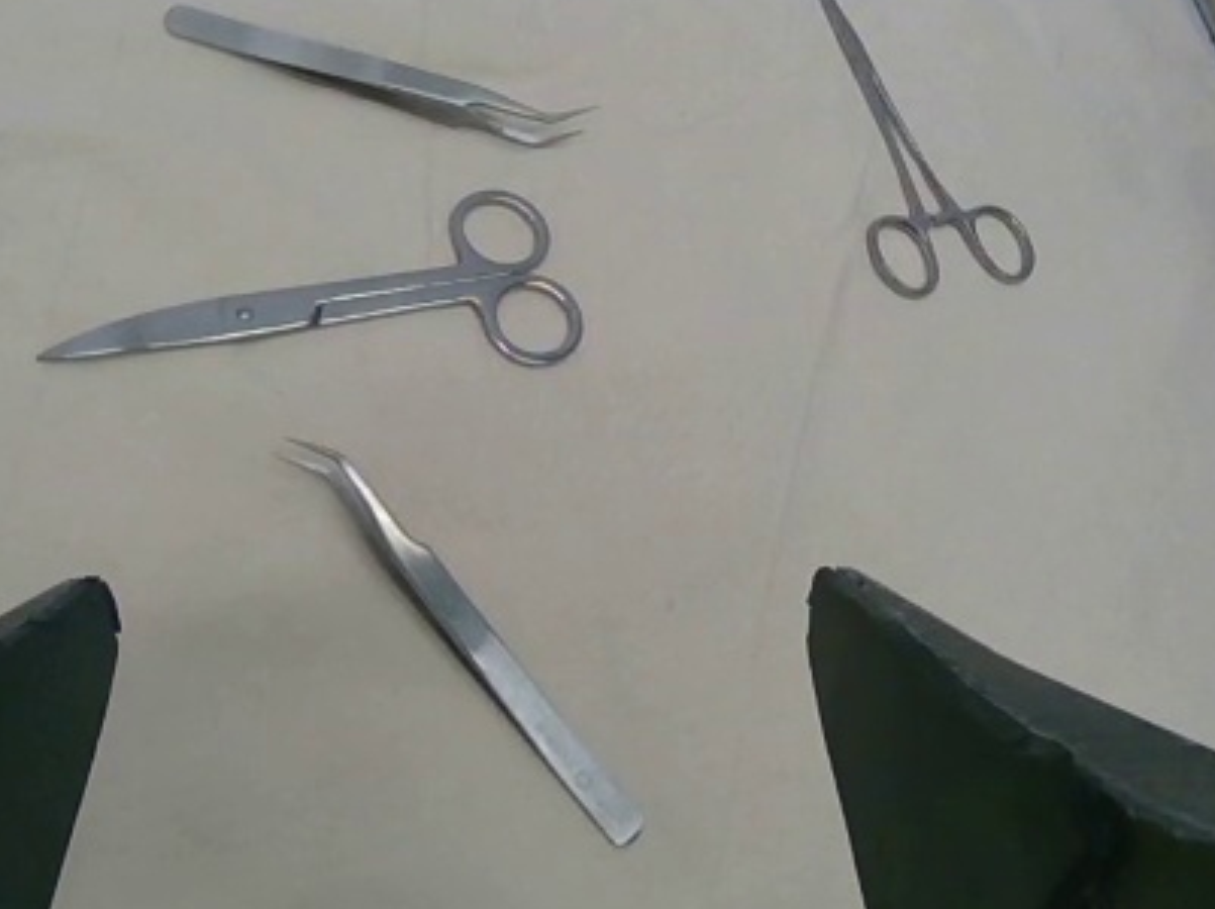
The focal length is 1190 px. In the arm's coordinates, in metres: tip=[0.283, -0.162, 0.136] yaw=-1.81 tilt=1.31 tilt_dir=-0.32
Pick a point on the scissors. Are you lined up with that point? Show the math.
Scissors: pixel (916, 225)
Where the gripper would land, going straight down: (309, 752)
Gap right in the image ≈ 0.179 m
Gap up in the image ≈ 0.171 m
Image right, in the arm's axes = (cos(yaw), sin(yaw)) = (cos(-1.81), sin(-1.81)) = (-0.237, -0.972)
Image up, in the arm's axes = (-sin(yaw), cos(yaw)) = (0.972, -0.237)
Move = gap right × image right + gap up × image up = 0.179 × (-0.237, -0.972) + 0.171 × (0.972, -0.237) = (0.124, -0.215) m
Goal = tip + move = (0.283, -0.162) + (0.124, -0.215) = (0.407, -0.377) m
Length of the move = √(0.124² + (-0.215)²) = 0.248 m
Lined up (within 0.02 m)? 0.248 ≥ 0.02, so no
